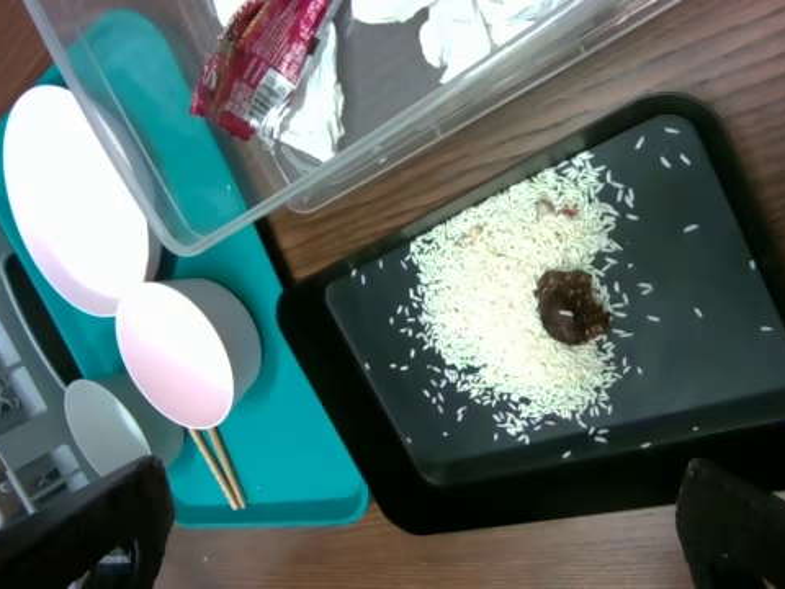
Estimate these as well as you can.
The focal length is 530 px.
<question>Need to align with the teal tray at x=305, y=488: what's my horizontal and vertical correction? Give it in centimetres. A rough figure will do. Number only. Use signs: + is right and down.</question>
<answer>-10, 27</answer>
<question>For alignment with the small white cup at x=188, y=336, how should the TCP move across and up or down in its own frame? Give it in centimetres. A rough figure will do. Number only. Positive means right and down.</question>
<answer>-19, 13</answer>
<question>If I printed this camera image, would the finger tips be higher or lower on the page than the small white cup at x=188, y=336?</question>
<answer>lower</answer>
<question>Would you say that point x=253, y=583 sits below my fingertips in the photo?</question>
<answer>yes</answer>
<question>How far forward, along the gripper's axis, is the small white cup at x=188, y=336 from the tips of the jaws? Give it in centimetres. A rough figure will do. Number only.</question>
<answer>29</answer>
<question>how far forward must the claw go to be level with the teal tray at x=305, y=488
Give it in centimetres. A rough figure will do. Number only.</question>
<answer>27</answer>
